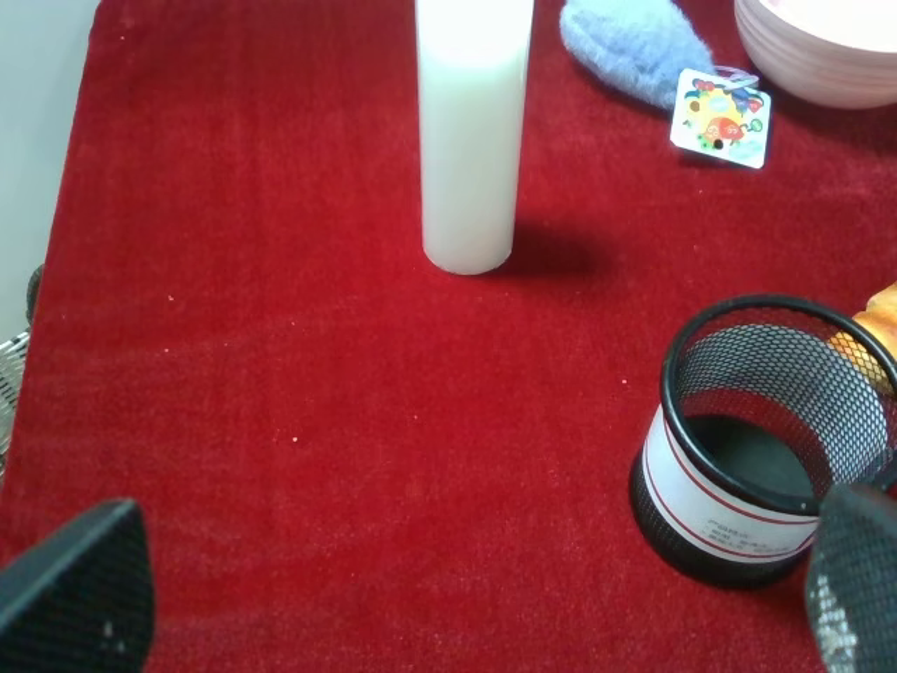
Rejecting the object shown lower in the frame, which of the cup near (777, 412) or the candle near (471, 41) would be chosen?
the candle
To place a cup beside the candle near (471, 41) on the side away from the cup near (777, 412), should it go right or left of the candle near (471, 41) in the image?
left
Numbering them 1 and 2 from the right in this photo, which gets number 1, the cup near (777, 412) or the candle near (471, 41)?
the cup
